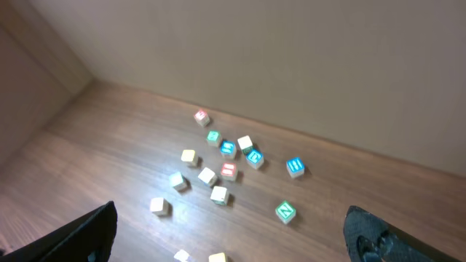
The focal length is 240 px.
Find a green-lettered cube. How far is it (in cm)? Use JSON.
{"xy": [285, 211], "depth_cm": 47.2}
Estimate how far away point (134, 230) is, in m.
0.550
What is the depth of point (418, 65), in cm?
34.0
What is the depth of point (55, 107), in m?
0.882
